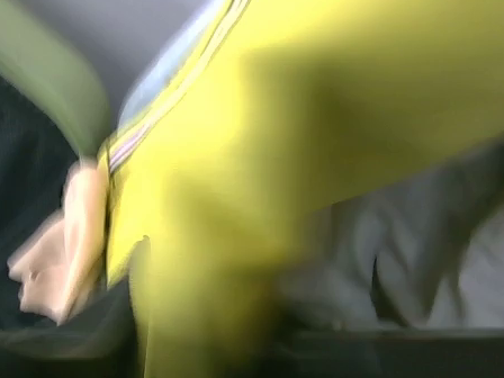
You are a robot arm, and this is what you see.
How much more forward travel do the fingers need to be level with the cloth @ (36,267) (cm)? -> 14.5 centimeters
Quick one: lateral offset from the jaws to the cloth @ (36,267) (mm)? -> Left: 152 millimeters
